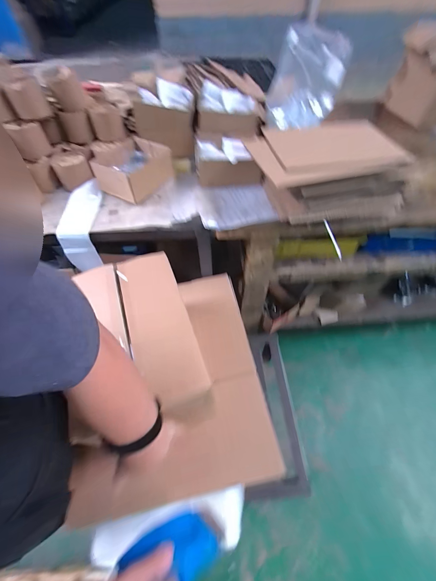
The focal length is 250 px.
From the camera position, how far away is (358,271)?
84.6cm

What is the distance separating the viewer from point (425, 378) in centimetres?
116.0

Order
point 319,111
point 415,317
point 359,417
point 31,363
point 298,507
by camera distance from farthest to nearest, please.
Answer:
point 415,317 → point 359,417 → point 298,507 → point 319,111 → point 31,363

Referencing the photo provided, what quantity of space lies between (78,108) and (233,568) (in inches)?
59.94

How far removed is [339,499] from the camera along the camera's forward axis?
91.4 centimetres

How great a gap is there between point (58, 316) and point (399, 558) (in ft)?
4.307

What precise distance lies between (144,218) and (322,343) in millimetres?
996

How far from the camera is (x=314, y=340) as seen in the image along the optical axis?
4.059ft

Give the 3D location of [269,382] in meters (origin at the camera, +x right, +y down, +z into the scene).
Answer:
(0.206, 0.367, 1.010)

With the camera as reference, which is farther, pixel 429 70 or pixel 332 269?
pixel 429 70

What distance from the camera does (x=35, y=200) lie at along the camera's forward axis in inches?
28.89

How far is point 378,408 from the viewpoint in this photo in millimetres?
1089

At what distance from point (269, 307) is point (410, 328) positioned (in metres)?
0.734

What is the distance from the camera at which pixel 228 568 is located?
825 millimetres

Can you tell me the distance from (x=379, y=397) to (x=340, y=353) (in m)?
0.232

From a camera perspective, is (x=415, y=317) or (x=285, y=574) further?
(x=415, y=317)

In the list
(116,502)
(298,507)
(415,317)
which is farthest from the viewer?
(415,317)

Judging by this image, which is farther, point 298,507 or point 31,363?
point 298,507

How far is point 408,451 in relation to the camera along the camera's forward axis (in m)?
1.014

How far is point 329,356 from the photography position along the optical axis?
1205 millimetres

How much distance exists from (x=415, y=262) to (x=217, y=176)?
2.463 feet

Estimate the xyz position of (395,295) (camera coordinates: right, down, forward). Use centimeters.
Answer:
(84.3, 2.3, 119.8)

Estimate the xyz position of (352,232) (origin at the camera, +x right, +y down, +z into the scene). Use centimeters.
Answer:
(39.1, -17.0, 73.6)
